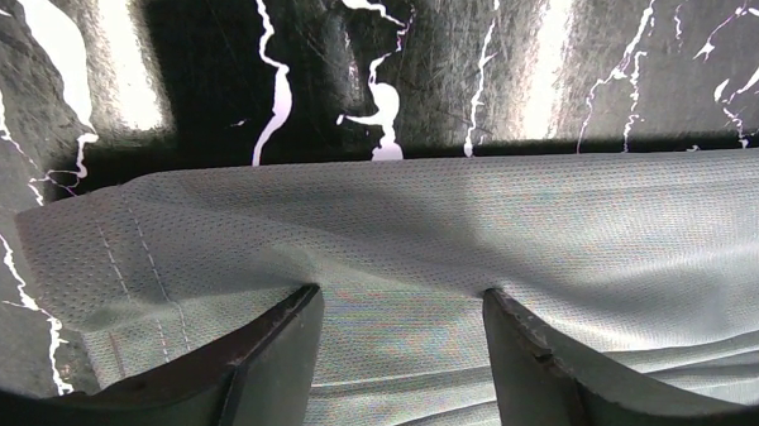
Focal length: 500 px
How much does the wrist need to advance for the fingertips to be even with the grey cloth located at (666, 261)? 0.7 in
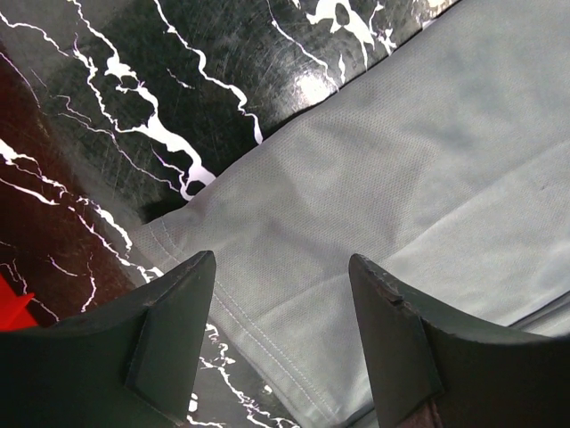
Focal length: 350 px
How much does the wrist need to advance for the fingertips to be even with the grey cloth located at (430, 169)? 2.4 in
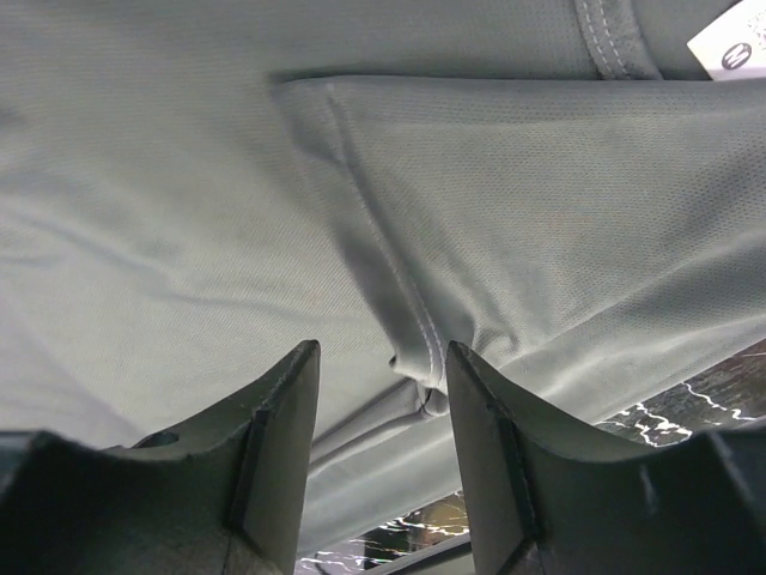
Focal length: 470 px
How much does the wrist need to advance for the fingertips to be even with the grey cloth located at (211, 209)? 1.9 in
